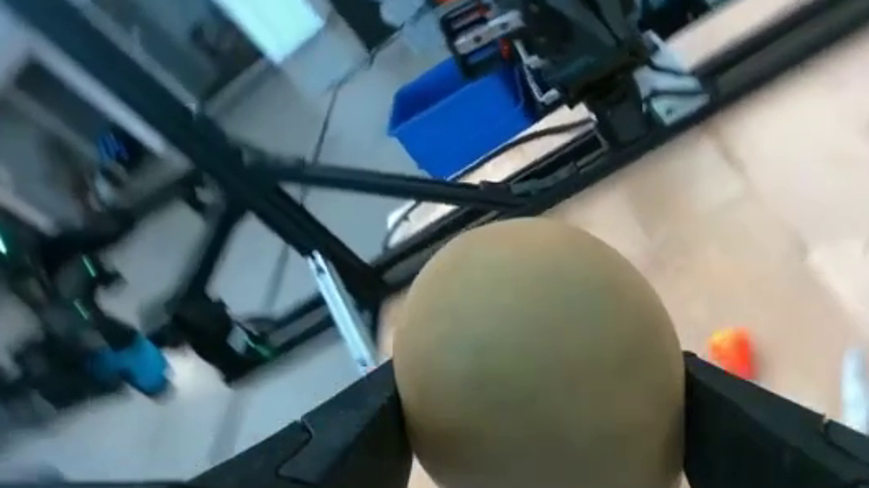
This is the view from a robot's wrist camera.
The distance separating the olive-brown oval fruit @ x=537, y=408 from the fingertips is 1 in.
